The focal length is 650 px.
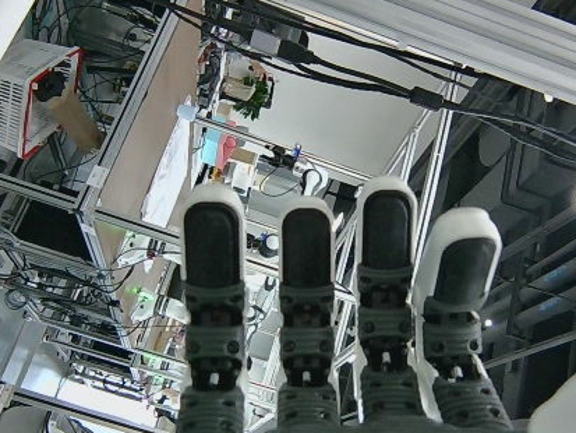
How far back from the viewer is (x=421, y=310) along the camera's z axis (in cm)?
19.2

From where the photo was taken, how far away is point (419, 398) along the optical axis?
17.6 cm

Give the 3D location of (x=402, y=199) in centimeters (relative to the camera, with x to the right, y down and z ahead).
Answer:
(3.6, -0.5, 20.2)

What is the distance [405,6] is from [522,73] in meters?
0.116

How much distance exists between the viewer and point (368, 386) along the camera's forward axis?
0.630 ft

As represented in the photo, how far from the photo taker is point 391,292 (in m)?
0.205

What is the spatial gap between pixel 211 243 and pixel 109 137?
218.8cm

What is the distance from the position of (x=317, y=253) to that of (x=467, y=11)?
0.410 meters

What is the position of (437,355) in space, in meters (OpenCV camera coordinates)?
(0.042, 0.039, 0.179)

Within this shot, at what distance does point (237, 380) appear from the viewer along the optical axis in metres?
0.197

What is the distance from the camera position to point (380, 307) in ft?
0.680

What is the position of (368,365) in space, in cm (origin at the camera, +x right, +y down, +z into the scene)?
(2.6, 4.7, 20.3)

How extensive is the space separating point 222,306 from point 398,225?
6.0 cm

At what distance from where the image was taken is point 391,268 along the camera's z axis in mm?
204

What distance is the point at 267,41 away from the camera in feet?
1.828

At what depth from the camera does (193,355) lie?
19.5 cm
